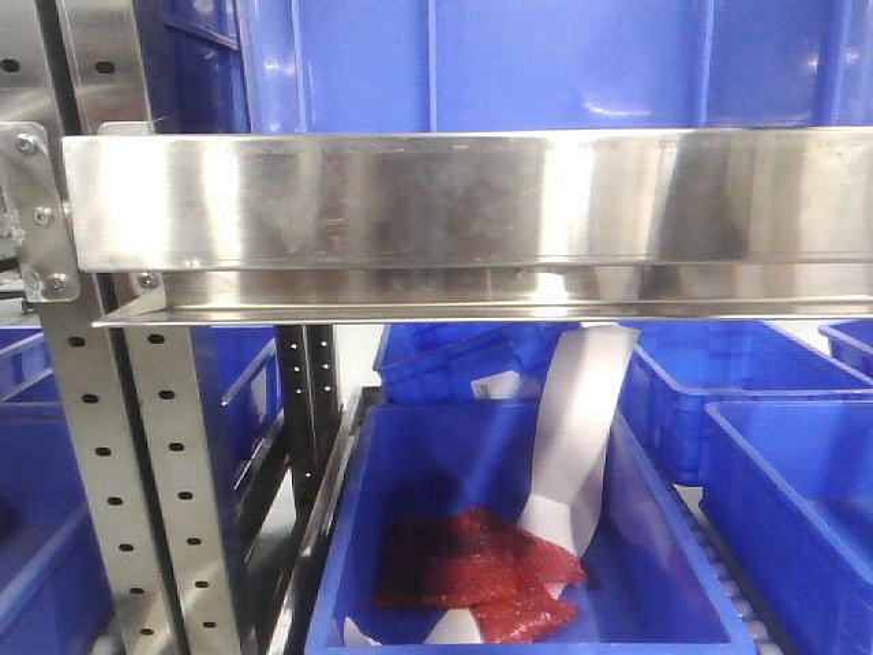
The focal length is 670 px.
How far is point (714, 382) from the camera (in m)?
1.422
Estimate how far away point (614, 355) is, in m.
0.925
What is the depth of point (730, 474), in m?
0.914
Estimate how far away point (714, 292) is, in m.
0.391
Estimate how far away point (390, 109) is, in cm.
34.8
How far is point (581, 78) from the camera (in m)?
0.346
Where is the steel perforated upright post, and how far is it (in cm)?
(178, 427), 55.3 cm
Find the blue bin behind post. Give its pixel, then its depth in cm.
(244, 403), 111.1 cm
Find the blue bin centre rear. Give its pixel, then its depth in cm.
(431, 360), 100.1 cm
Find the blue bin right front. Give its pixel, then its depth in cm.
(790, 493), 76.1 cm
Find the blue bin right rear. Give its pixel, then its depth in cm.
(673, 369), 142.9 cm
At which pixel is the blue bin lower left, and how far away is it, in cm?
(47, 534), 99.3 cm
